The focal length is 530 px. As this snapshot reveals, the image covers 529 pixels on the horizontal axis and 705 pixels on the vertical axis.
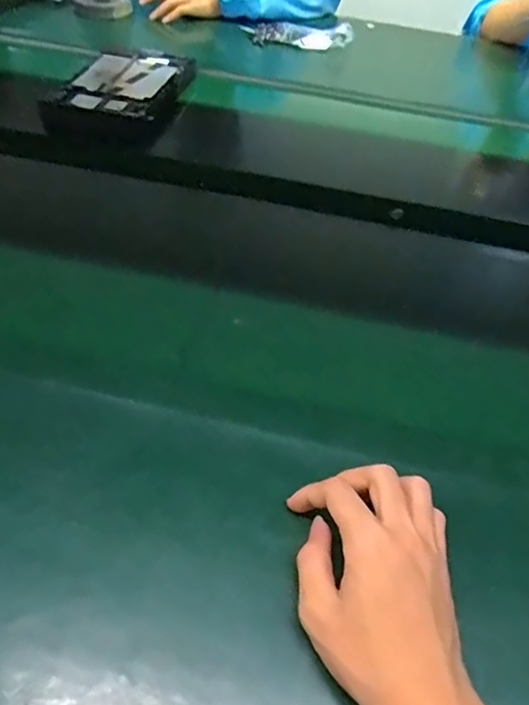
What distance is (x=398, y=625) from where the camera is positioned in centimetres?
28.7

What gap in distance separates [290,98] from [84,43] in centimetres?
54.4

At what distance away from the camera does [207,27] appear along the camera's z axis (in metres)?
1.064

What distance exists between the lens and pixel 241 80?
3.087ft

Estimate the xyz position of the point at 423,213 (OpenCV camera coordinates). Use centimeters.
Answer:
(19.6, -17.2, 64.7)

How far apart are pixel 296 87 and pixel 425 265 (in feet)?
1.749

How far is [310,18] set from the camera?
1097 millimetres

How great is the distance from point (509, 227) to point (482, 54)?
0.665 meters

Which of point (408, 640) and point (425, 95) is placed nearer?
point (408, 640)

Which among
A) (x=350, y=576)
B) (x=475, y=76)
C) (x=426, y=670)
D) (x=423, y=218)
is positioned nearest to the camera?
(x=426, y=670)

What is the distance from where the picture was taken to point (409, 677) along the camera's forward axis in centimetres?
27.5

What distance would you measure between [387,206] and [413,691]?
527 millimetres

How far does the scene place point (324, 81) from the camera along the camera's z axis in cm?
102.8

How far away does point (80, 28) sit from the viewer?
1.165 meters

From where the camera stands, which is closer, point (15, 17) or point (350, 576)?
point (350, 576)

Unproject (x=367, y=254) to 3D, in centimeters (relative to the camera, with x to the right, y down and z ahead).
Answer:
(12.6, -11.9, 63.9)

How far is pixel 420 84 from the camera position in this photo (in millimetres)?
1209

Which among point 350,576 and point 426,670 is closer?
point 426,670

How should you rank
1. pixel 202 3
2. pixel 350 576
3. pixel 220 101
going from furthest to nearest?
pixel 202 3 → pixel 220 101 → pixel 350 576

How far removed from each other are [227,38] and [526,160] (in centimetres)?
66.4

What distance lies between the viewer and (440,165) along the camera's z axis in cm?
111.7

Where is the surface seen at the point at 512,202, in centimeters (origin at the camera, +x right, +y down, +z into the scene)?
(54.1, -32.8, 114.5)

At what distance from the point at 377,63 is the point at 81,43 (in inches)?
26.36
